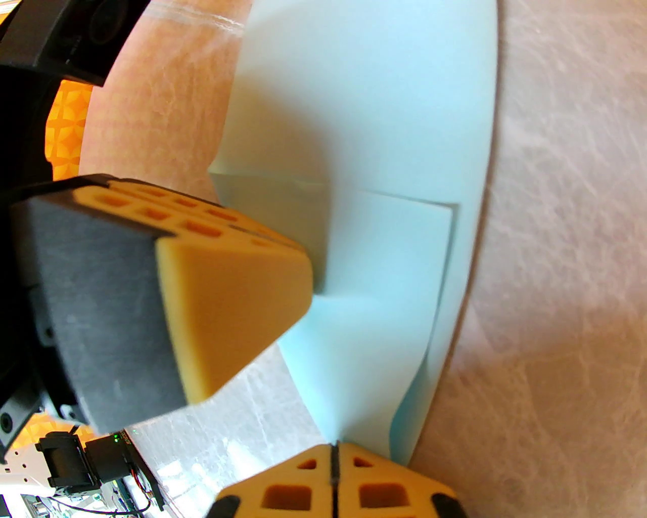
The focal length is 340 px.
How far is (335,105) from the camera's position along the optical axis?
81 millimetres

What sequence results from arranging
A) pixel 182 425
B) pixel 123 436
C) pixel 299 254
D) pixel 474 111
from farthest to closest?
pixel 123 436
pixel 182 425
pixel 299 254
pixel 474 111

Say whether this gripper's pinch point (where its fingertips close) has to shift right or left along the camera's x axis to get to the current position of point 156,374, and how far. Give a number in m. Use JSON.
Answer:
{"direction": "left", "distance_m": 0.037}

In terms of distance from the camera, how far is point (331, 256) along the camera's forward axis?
0.283 ft

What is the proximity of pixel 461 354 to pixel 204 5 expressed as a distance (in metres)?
0.201

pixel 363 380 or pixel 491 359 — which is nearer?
pixel 491 359

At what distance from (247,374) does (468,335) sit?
8.3 cm

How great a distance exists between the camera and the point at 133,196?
78 millimetres

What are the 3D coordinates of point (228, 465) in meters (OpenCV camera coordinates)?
(-0.049, 0.094, 0.144)

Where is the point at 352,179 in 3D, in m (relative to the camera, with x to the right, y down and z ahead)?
(0.006, -0.024, 0.080)

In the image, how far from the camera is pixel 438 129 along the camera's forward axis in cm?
6.4

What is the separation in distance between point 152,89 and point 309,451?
221 mm

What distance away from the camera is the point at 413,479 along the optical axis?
68 millimetres

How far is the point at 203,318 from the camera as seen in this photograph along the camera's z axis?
0.199 feet

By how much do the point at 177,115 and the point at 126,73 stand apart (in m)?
0.181

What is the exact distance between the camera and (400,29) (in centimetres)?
6.5

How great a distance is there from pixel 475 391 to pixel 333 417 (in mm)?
43

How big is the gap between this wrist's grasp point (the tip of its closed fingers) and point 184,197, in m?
0.087

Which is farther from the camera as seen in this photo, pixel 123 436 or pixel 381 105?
pixel 123 436

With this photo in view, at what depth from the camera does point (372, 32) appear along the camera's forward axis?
0.229ft

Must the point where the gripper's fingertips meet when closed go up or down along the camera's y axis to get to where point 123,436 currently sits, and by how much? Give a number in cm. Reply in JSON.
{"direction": "down", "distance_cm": 15.8}

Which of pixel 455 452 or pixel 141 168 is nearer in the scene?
pixel 455 452

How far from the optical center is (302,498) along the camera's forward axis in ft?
0.230

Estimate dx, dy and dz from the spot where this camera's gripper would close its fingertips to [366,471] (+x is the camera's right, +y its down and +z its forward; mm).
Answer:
(7, -2, -18)

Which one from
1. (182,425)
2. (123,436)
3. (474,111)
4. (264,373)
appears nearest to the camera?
(474,111)

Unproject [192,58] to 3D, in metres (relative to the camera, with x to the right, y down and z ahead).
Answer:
(-0.068, -0.111, 0.134)

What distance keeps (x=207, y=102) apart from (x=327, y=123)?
0.074m
